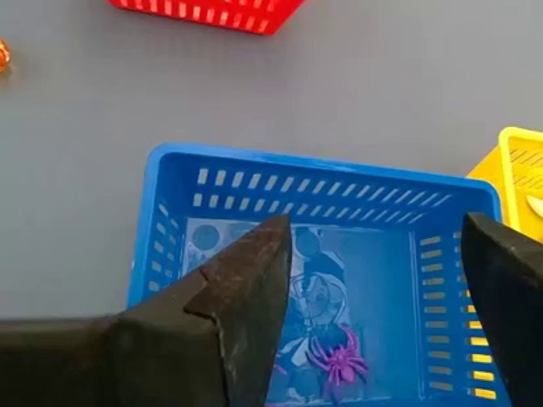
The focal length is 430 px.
[request] Measured only along the gripper's pointing direction, how far away from the fingertips is the yellow basket at (541, 164)?
[reply] 0.137 m.
[request] Gripper needs to go left or right to reach the yellow basket at (541, 164)?
[reply] Right.
[request] How far is the purple spider at (341, 362) displaced sideways from the gripper fingers?
[reply] 0.007 m left.
[request] how much do we shift the wrist sideways to center the fingers on the blue basket at (377, 216)
[reply] 0.011 m right.
